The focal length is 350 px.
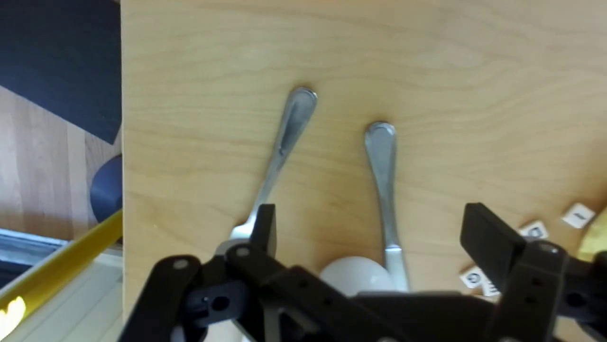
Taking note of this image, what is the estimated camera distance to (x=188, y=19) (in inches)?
10.81

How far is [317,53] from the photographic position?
279 mm

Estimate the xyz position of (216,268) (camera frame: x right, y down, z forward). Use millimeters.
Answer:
(-29, 31, 114)

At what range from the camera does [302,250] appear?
1.123ft

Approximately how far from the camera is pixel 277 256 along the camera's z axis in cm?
34.6

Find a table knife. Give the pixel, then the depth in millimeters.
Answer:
(385, 190), 310 millimeters

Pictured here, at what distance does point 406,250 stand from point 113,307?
95.5 centimetres

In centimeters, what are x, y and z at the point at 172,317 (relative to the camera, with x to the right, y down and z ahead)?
(-3.3, 3.6, 8.6)

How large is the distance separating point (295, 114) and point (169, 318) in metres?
0.225

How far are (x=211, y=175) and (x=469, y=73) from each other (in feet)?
0.774

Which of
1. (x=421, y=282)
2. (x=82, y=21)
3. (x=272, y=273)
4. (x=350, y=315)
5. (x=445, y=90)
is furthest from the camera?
(x=82, y=21)

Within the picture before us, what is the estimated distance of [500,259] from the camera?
130mm

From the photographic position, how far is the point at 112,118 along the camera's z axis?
1.052m

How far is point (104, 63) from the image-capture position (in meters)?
0.993

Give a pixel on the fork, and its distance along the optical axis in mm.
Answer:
(287, 138), 301 mm

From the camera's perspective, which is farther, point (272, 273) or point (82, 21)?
point (82, 21)

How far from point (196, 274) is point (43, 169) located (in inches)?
53.91

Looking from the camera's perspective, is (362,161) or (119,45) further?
(119,45)

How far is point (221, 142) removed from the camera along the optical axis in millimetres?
308
